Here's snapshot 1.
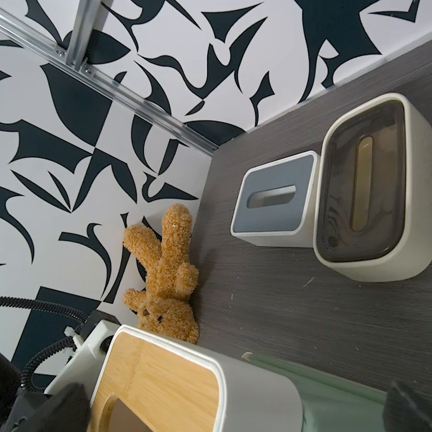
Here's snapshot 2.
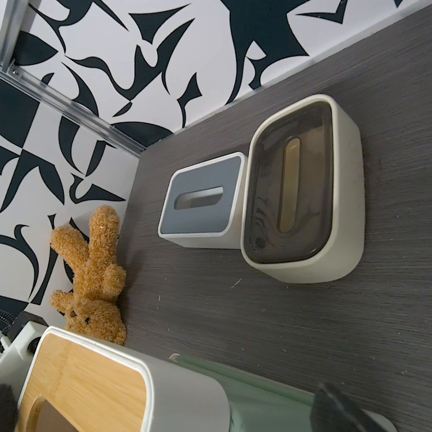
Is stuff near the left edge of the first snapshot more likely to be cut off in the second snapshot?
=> Yes
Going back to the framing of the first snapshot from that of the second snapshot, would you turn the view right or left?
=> Left
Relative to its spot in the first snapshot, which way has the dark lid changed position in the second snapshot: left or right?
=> Left
